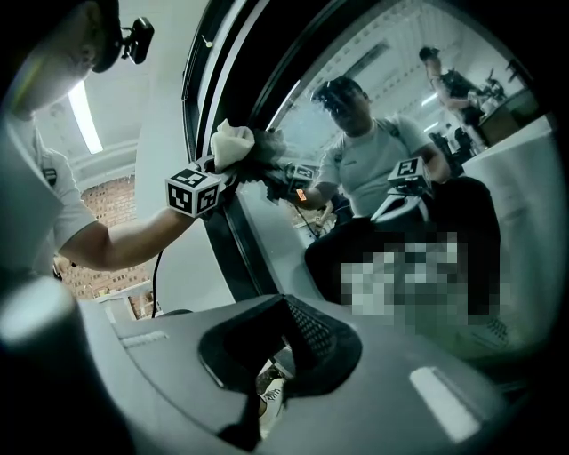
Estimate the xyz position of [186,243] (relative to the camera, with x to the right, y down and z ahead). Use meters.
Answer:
(-0.414, 0.068, 0.488)

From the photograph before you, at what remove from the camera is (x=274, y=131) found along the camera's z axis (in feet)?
1.115

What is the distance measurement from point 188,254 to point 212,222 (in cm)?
17.3

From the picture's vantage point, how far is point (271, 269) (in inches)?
24.82

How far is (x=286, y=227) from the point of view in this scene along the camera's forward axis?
74.6 cm

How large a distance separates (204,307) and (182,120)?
3.613 ft

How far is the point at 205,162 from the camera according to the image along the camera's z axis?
27.9cm

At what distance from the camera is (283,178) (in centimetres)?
42.9

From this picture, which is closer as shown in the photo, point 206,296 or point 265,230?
point 206,296

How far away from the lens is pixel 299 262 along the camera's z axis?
71.6 centimetres

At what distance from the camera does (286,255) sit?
693mm

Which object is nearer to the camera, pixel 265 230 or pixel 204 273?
pixel 204 273

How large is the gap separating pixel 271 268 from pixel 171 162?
0.760 metres

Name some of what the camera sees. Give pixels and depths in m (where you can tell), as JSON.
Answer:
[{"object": "cloth", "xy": [228, 139], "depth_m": 0.232}, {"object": "reflecting glass", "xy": [383, 107]}]

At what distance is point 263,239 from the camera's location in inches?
25.96

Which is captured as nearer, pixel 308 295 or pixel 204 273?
pixel 204 273

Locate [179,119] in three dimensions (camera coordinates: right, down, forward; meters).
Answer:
(-0.697, -0.711, 0.599)

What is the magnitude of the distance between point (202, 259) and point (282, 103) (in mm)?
611
